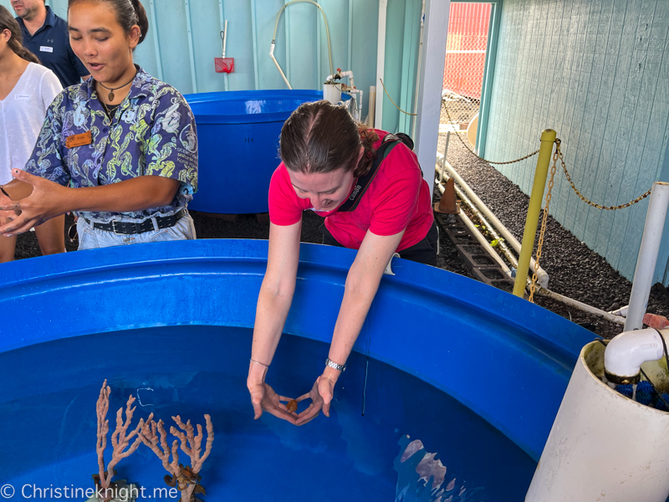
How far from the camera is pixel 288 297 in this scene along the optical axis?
1.28 metres

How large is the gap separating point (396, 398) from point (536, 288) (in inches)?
73.1

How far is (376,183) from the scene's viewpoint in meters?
1.19

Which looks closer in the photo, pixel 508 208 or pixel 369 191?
pixel 369 191

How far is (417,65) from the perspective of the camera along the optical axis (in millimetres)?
4922

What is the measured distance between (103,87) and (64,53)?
8.57 feet

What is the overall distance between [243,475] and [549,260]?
2962mm

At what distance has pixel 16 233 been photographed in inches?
51.7

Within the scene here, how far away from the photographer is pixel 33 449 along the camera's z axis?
3.92ft

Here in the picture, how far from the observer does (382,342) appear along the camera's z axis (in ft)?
4.79

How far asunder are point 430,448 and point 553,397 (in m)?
0.32

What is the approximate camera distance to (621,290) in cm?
299

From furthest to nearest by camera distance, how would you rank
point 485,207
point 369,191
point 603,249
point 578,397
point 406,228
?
point 485,207 > point 603,249 > point 406,228 > point 369,191 > point 578,397

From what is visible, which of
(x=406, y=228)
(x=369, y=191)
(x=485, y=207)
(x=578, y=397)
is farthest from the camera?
(x=485, y=207)

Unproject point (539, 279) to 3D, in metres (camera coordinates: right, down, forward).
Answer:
(1.23, 0.17, 2.84)

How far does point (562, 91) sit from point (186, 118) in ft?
12.8

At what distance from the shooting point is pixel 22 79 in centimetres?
210

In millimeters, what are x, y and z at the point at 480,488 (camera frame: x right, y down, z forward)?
(328, 533, 1069)

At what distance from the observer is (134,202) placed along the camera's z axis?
127 cm

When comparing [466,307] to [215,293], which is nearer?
[466,307]

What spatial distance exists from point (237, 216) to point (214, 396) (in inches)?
104

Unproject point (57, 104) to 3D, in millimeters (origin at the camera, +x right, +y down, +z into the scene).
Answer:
(-818, -433, 1402)

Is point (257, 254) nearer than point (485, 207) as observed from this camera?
Yes
